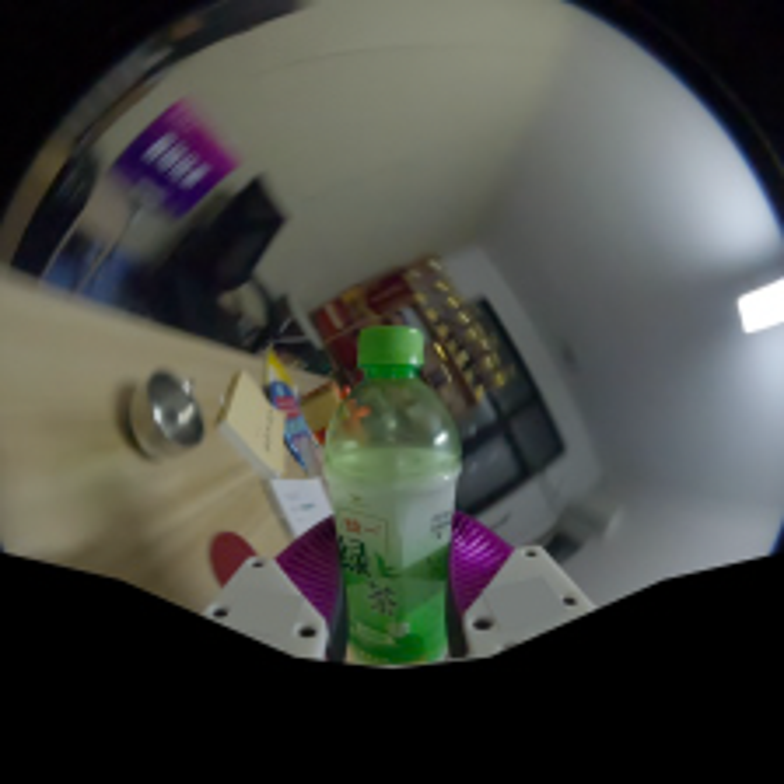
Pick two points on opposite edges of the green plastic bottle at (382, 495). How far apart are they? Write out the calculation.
Physical size ≈ 4.4 cm
Edges: (330, 495), (453, 495)
Apparent size = 453 - 330 = 123 px
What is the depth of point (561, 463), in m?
3.554
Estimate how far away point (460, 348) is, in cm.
338.4
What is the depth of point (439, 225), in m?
2.733
